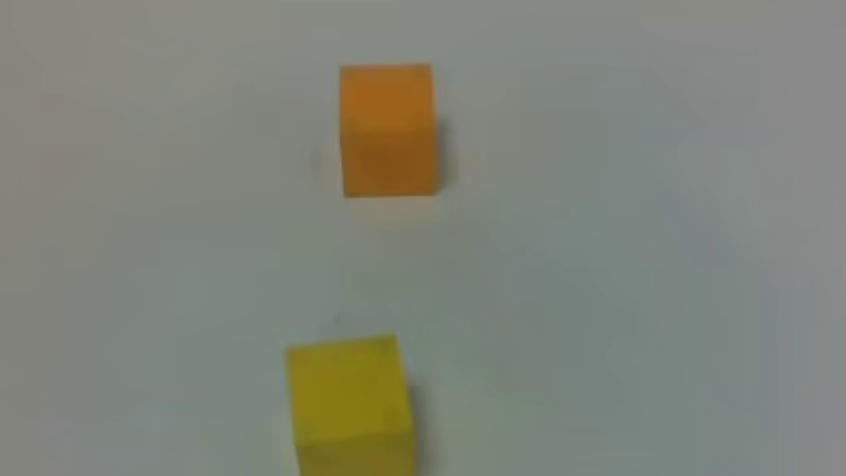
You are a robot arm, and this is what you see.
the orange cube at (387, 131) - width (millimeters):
40
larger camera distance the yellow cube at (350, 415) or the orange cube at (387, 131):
orange cube
